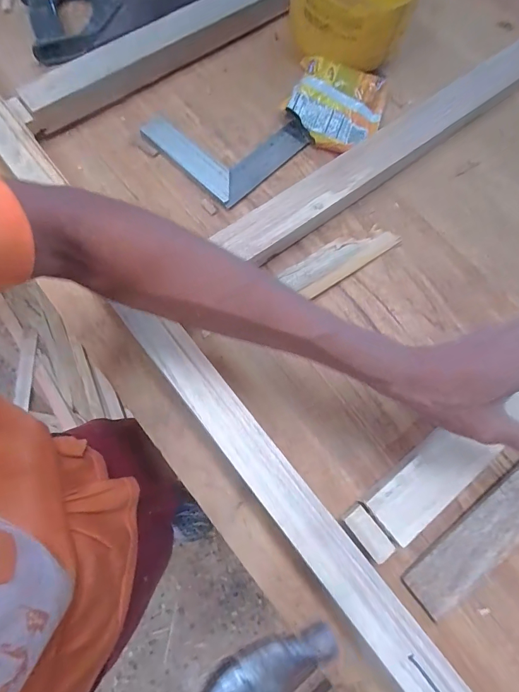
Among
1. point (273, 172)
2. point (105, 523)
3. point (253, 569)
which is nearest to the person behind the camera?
point (253, 569)

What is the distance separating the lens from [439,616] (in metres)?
0.330

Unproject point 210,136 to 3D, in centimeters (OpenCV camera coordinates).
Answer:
(-6.1, -26.2, 47.5)

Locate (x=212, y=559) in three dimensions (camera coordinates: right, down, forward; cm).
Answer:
(-15.9, 72.4, 128.8)

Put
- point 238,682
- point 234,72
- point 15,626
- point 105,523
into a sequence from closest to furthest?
point 238,682 → point 15,626 → point 105,523 → point 234,72

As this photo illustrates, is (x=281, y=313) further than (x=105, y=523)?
No

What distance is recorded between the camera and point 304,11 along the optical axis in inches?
18.25

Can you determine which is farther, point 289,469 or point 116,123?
point 116,123

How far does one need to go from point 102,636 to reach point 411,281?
1.684 ft

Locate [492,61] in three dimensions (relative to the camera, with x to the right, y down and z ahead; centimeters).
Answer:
(29.5, -36.0, 48.1)

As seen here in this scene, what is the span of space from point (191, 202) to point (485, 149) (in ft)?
1.242

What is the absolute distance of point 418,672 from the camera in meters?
0.285

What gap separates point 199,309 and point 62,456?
0.274 metres

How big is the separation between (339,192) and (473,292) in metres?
0.192

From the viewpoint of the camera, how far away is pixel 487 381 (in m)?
0.283

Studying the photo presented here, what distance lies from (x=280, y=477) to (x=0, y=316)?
1.636m

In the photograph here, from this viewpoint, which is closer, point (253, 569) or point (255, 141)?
point (253, 569)

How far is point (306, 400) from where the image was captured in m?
0.392

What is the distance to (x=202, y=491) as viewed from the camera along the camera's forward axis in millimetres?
360

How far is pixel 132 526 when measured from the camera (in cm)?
45.7

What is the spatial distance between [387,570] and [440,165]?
18.21 inches

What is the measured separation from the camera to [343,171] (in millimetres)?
426

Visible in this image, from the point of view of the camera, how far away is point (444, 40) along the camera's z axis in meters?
0.555
